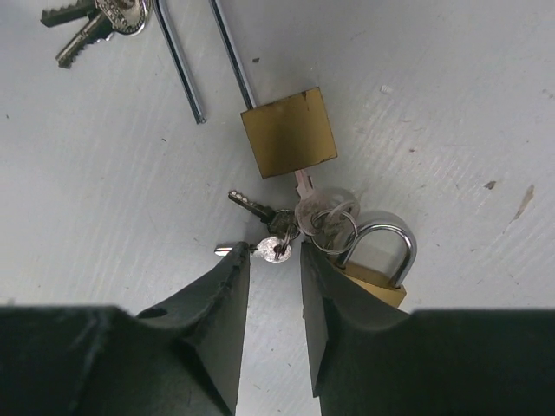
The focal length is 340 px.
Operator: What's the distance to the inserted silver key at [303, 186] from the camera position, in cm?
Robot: It's 13.7 centimeters away.
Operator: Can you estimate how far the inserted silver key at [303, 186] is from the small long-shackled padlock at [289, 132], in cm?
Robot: Straight line: 2.6 centimeters.
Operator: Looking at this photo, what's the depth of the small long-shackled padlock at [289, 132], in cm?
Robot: That's 12.0 centimeters.
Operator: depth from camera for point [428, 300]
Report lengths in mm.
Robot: Roughly 156 millimeters.
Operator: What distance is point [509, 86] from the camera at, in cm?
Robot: 12.0 centimeters.
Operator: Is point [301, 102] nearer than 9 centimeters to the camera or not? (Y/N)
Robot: N.
